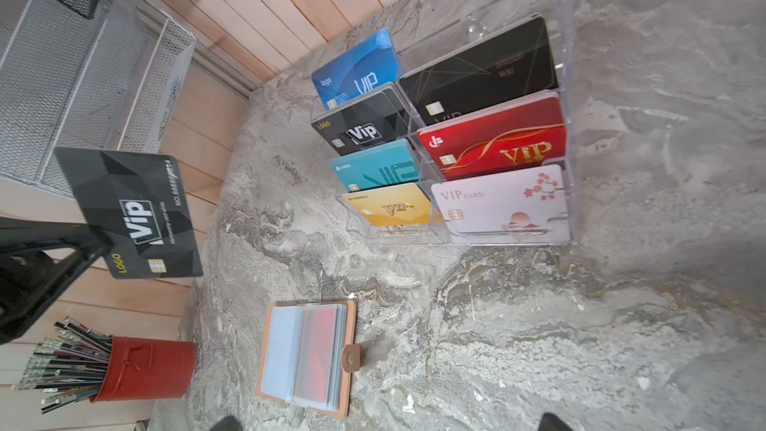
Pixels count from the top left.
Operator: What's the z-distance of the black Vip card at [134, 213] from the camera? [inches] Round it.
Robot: Approximately 7 inches.
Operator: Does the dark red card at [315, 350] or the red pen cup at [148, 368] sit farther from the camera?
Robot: The red pen cup.
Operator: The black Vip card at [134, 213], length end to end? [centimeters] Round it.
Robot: Approximately 8 centimeters.
